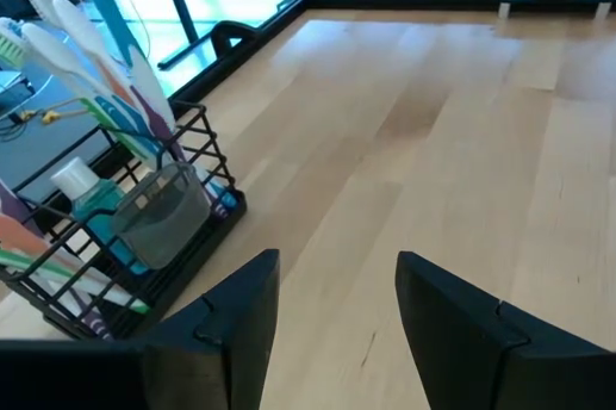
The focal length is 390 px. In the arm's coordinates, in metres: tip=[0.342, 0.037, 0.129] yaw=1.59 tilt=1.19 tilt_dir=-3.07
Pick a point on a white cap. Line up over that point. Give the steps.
White cap: pixel (74, 179)
Going straight down, the gripper lands: below the picture
Gap right in the picture ≈ -0.168 m
Gap up in the picture ≈ 0.126 m
Picture right, in the arm's axes = (cos(yaw), sin(yaw)) = (cos(1.59), sin(1.59)) = (-0.019, 1.000)
Picture up, in the arm's axes = (-sin(yaw), cos(yaw)) = (-1.000, -0.019)
Move = gap right * picture right + gap up * picture up = -0.168 * (-0.019, 1.000) + 0.126 * (-1.000, -0.019) = (-0.123, -0.170) m
New position = tip + move = (0.342, 0.037) + (-0.123, -0.170) = (0.219, -0.133) m
Length of the move = sqrt((-0.123)^2 + (-0.170)^2) = 0.210 m
Lined up already (within 0.02 m)? 0.210 >= 0.02, so no
